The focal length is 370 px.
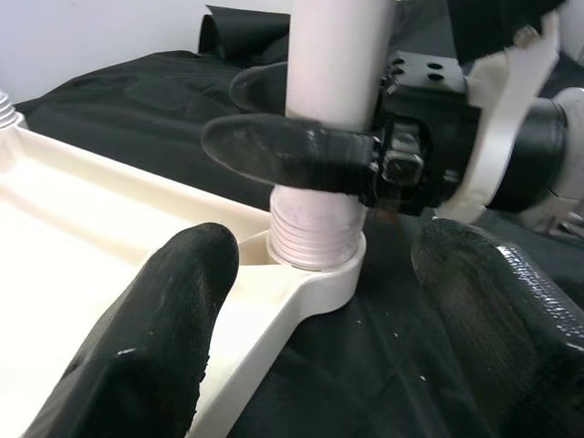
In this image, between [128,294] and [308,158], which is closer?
[128,294]

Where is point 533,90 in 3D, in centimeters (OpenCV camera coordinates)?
(7.5, -4.0, 11.5)

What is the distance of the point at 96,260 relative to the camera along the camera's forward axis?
221mm

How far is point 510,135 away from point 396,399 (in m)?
0.123

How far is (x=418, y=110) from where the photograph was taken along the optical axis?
13.2cm

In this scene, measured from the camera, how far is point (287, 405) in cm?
16.6

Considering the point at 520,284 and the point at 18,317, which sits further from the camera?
the point at 18,317

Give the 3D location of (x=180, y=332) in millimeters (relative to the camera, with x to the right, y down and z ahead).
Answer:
(-20, 20, 63)

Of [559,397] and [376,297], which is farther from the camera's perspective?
[376,297]

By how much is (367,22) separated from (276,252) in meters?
0.113

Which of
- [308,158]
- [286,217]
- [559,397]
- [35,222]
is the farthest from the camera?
[35,222]

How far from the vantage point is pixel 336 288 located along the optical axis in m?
0.193

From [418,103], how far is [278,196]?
0.244 ft

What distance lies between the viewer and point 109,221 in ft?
0.782

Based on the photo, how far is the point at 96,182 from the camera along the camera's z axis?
26.0 centimetres

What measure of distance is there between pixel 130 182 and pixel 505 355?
0.239 meters

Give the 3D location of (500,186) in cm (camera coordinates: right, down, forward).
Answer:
(7.6, -1.1, 13.7)

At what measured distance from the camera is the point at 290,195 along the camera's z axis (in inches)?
6.58

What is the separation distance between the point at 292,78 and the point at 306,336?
0.419 feet

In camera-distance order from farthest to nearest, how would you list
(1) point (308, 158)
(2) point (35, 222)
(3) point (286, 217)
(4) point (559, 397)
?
1. (2) point (35, 222)
2. (3) point (286, 217)
3. (1) point (308, 158)
4. (4) point (559, 397)

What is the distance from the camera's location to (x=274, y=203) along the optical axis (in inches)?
7.14

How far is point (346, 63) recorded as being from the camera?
5.02 inches

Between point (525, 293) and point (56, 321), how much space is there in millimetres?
209
